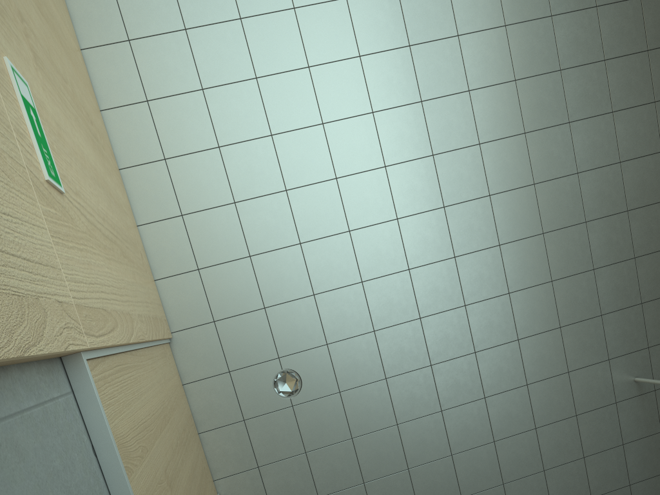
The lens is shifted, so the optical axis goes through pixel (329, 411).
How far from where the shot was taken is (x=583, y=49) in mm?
3544

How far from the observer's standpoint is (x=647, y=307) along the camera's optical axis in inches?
153

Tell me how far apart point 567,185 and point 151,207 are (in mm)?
2693

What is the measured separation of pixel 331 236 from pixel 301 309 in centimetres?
49

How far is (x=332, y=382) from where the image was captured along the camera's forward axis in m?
3.57

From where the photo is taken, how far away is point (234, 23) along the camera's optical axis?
10.4 feet

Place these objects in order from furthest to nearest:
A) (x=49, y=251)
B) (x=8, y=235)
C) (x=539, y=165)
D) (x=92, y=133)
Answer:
(x=539, y=165), (x=92, y=133), (x=49, y=251), (x=8, y=235)

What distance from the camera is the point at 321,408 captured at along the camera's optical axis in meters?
3.58

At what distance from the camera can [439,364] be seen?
3.68 metres

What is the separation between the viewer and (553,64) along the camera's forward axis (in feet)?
11.6

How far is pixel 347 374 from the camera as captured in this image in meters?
3.58

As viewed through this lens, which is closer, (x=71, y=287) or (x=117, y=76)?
(x=71, y=287)

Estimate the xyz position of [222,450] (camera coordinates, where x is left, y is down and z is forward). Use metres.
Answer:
(0.69, 0.25, 3.50)

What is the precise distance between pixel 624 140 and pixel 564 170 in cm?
48

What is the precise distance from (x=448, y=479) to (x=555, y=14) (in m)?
3.08

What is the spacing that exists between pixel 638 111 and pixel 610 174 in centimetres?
44

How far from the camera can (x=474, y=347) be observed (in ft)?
12.2

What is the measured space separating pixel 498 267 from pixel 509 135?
0.83 meters

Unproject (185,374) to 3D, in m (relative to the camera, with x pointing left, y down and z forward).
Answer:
(0.90, -0.23, 3.40)

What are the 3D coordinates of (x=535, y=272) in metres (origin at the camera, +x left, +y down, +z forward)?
(-1.39, -0.94, 3.71)

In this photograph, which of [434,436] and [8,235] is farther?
[434,436]

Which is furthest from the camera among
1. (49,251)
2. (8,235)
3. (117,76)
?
(117,76)

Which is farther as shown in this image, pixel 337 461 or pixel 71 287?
pixel 337 461
